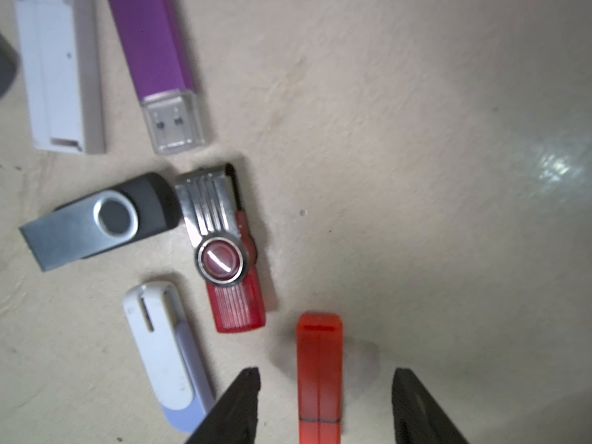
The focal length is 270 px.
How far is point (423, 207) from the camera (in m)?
0.10
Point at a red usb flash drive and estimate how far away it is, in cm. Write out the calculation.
Pixel: (319, 329)
Edges: (298, 384), (341, 384)
Apparent span = 341 - 298 = 43 px
Physical span ≈ 1.7 cm
Distance from the camera = focal length × physical span / apparent span = 270 × 1.7 / 43 = 10.7 cm
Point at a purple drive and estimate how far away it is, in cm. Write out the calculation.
Pixel: (145, 17)
Edges: (131, 77), (187, 61)
Apparent span = √((187 - 131)² + (77 - 61)²) = 58 px
Physical span ≈ 1.8 cm
Distance from the camera = focal length × physical span / apparent span = 270 × 1.8 / 58 = 8.4 cm
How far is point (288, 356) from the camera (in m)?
0.11
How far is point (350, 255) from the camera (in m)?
0.10
